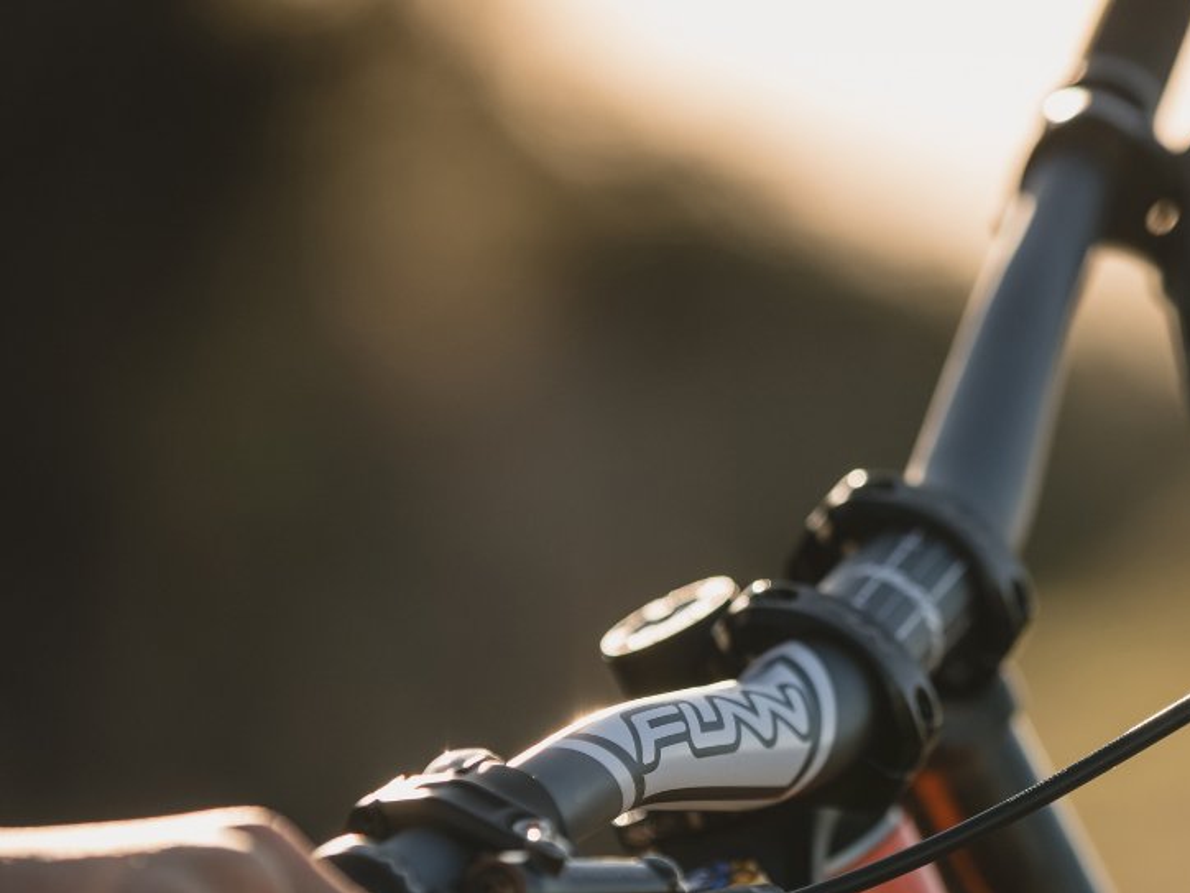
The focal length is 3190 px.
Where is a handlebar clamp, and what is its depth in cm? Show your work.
Position in the image: (954, 532)
Edge pixels: (832, 489), (1019, 635)
Span in the image = √((1019 − 832)² + (635 − 489)²) = 237 px
Actual span ≈ 5.2 cm
Distance = focal length × actual span / span in the image = 3190 × 5.2 / 237 = 70.0 cm
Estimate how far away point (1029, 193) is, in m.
0.788
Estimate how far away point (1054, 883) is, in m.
0.731
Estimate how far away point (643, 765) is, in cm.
55.9
